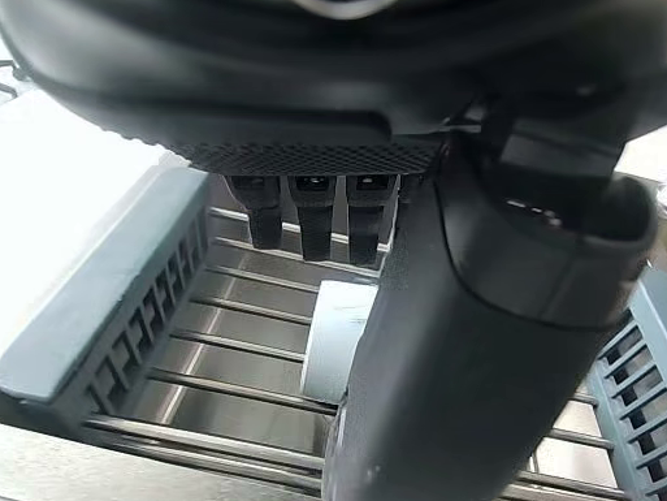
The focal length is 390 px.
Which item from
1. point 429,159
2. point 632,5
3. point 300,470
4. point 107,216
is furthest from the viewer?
point 107,216

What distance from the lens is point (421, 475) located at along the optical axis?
6.6 centimetres

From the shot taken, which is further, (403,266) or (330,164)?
(330,164)

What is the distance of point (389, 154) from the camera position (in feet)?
0.234

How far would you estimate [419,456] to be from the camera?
0.210 ft

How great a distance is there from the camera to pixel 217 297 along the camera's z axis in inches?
10.55

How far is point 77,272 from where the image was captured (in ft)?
0.630

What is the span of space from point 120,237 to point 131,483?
120mm

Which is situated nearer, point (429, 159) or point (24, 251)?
point (429, 159)

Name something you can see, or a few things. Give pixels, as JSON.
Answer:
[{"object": "cup", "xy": [337, 332]}]

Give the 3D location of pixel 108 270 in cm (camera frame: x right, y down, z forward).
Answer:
(-11.0, 1.0, 19.7)

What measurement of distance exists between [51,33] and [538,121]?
62 mm

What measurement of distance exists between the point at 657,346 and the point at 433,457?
263mm

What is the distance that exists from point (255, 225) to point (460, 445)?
102 millimetres

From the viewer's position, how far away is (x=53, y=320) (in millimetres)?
175

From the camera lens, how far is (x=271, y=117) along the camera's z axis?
5.7cm

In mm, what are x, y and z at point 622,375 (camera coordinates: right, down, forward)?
(202, 87, 271)

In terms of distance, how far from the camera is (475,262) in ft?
0.163
